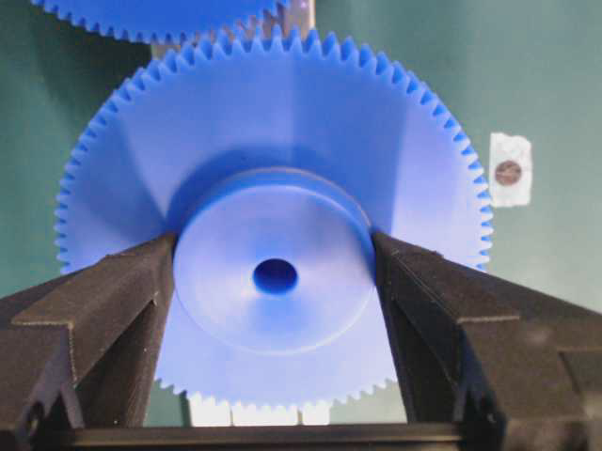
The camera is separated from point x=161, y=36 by 204 millimetres.
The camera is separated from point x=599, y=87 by 253 millimetres.
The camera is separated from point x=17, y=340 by 93 millimetres.
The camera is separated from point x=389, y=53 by 251 millimetres.
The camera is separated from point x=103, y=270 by 130 millimetres.
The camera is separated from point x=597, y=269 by 280 millimetres.
